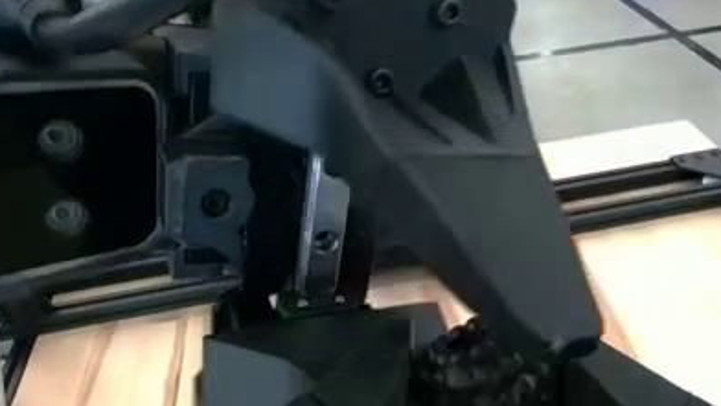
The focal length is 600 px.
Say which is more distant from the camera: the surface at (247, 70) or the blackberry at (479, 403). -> The surface at (247, 70)
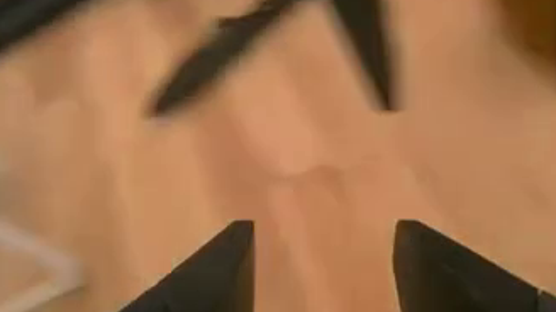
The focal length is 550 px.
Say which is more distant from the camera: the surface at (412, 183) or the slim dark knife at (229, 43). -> The slim dark knife at (229, 43)
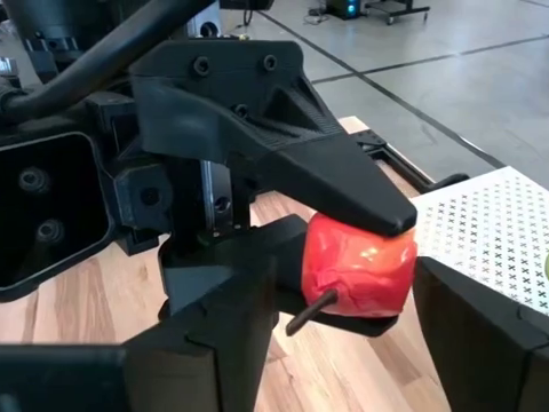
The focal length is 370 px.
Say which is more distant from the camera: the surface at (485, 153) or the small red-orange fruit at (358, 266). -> The surface at (485, 153)
